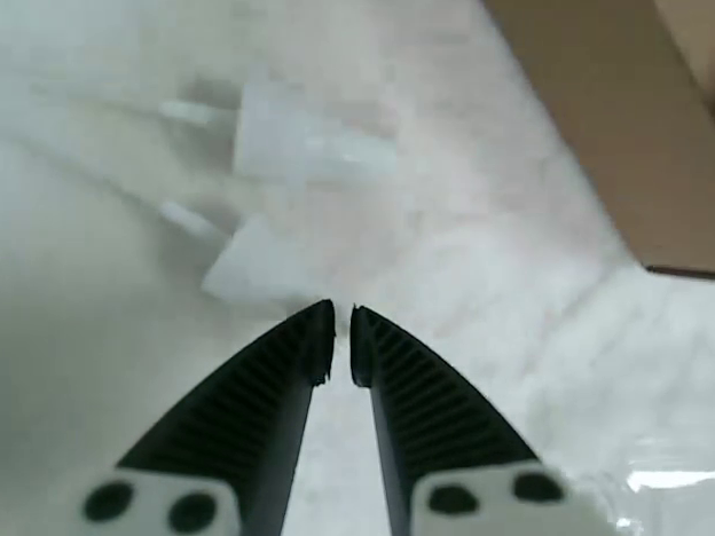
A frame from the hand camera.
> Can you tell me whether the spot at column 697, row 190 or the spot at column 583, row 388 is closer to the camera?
The spot at column 697, row 190.
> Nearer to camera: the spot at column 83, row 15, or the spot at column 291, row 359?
The spot at column 291, row 359.
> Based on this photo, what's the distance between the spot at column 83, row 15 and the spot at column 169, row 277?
About 2.9 inches.
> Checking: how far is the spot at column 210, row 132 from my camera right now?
About 5.9 inches.
